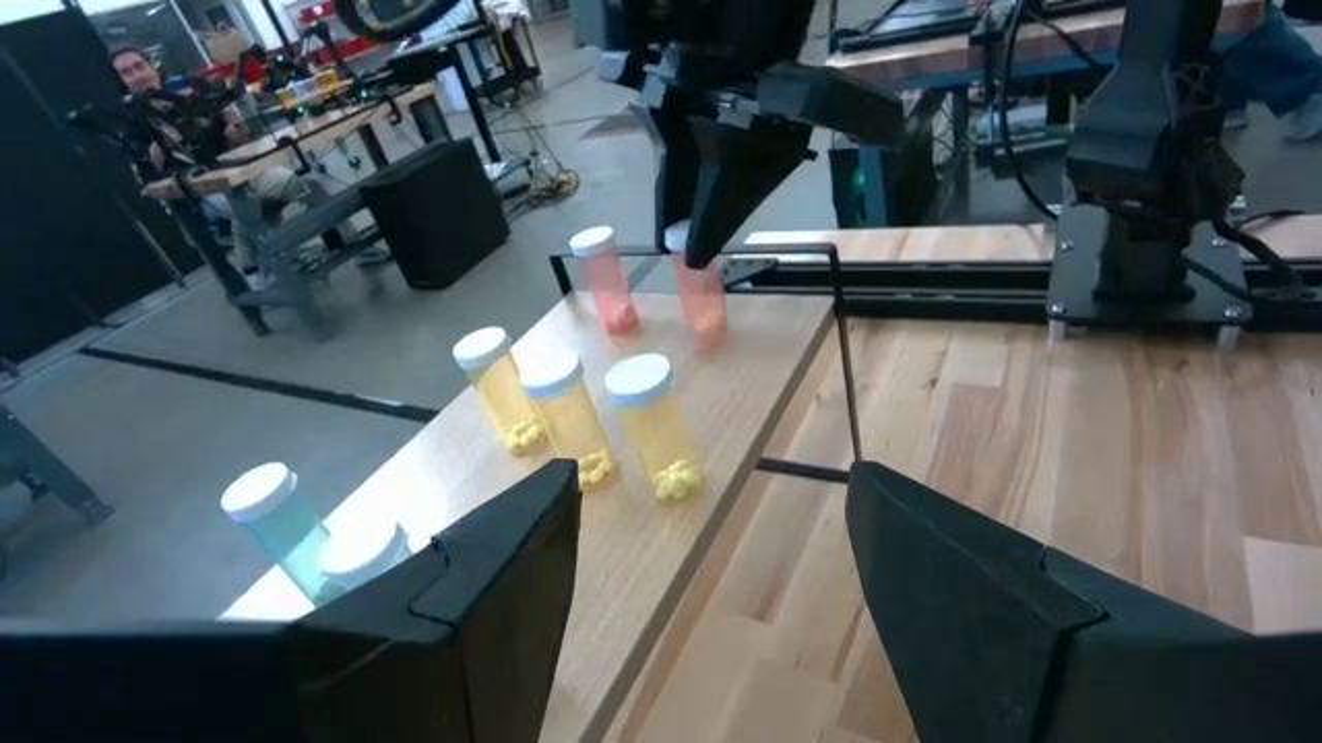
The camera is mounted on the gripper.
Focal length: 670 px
Suppose a depth sensor read the yellow medicine bottle at 641,378 as exactly as far away as the pink bottle at 593,248, and the reading for the pink bottle at 593,248 was accurate. Was the reading for the yellow medicine bottle at 641,378 too high or too low?

too high

Suppose a leash fixed at the camera lets a toy go as far as the yellow medicine bottle at 641,378 at most. Could the toy get to the pink bottle at 593,248?

no

With scissors working down from the picture's top, which of the yellow medicine bottle at 641,378 or the pink bottle at 593,248 do they reach first?

the pink bottle

